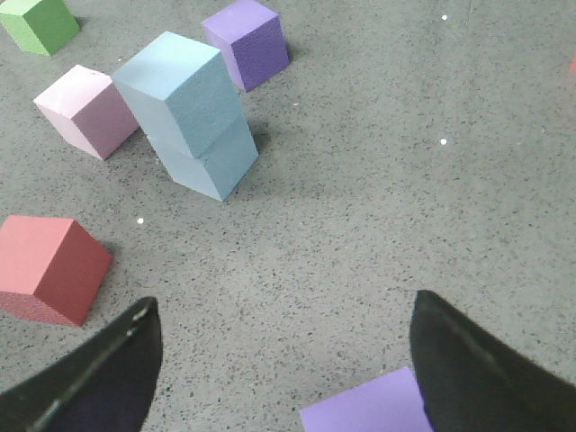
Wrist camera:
Q: If the photo were flipped upside down, which of the light purple cube at (x=387, y=404) or the pink cube at (x=83, y=103) would end up nearer the bottom edge?
A: The pink cube.
Q: If this photo were mirrored by mistake, on which side of the light purple cube at (x=387, y=404) would the pink cube at (x=83, y=103) appear, left or right?
A: Right.
Q: If I draw an arrow from the pink cube at (x=83, y=103) to the gripper, does it point right or left?
A: Right.
Q: Turn this photo upside down. Is the gripper then to the right or left of the light purple cube at (x=387, y=404)?
A: Right.
Q: Suppose the photo is turned upside down. Does the light purple cube at (x=387, y=404) end up nearer the top than the pink cube at (x=83, y=103)?
A: Yes.
Q: Suppose a lens blur is added that grows stronger with distance from the camera. Which of the light purple cube at (x=387, y=404) or the pink cube at (x=83, y=103) would be less blurred?
A: The light purple cube.
